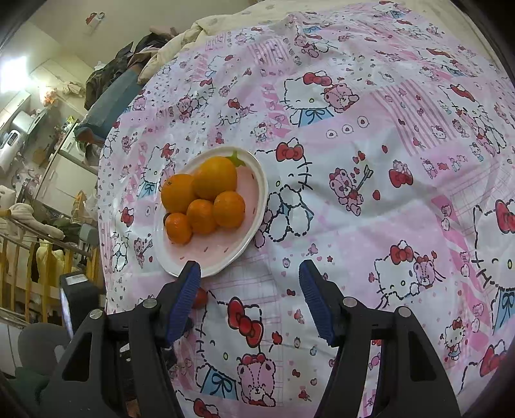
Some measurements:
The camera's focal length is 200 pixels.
Q1. If this photo were flipped horizontally, which side would the pink Hello Kitty cloth located at [379, 129] be on, left or right?
A. right
B. left
A1. B

Q2. Would turning the camera left swing it toward or away from the pink Hello Kitty cloth located at [379, 129]?
A. toward
B. away from
A2. B

